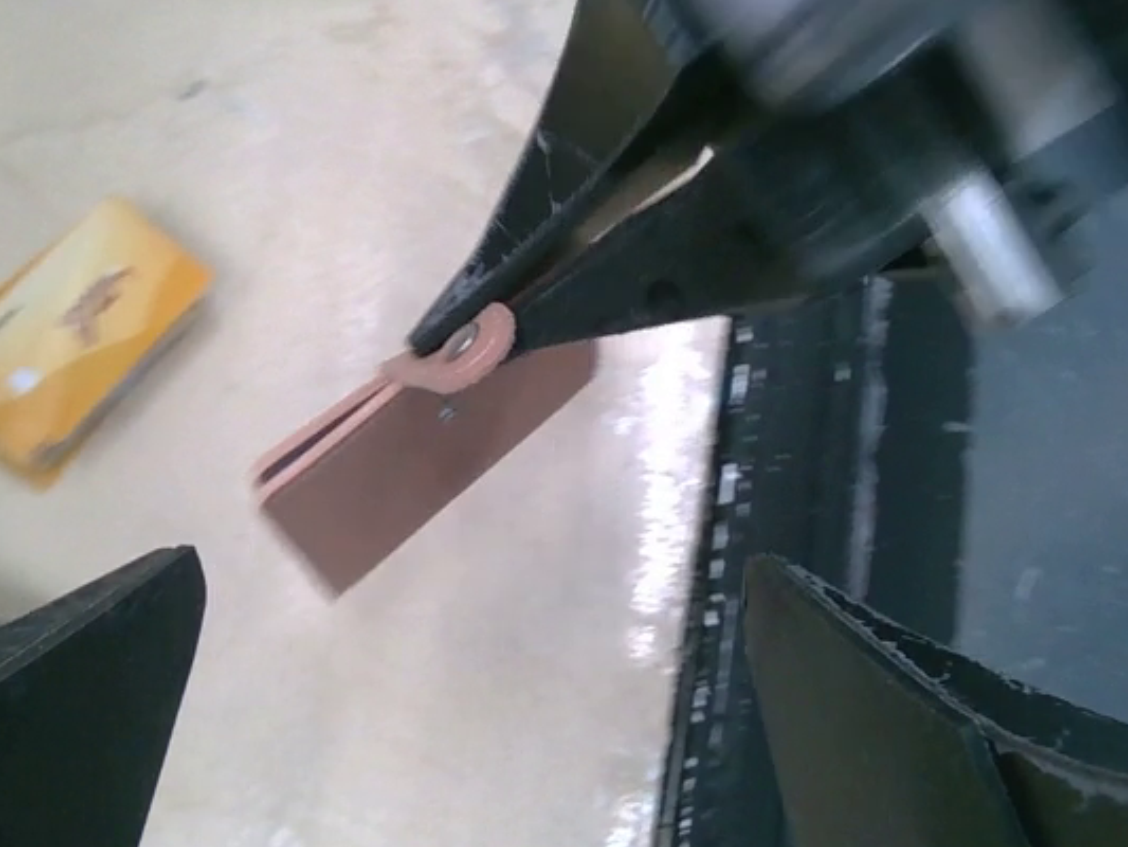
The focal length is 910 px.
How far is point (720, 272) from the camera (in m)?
0.14
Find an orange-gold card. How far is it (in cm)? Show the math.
Pixel: (45, 354)
Endpoints: (6, 283), (128, 387)
Size in pixels = √((128 - 6)² + (387 - 283)²) = 160 px
Physical size ≈ 6.1 cm
Depth = focal length × physical size / size in pixels = 910 × 6.1 / 160 = 34.7 cm
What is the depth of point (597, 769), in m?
0.36
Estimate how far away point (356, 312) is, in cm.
38.9
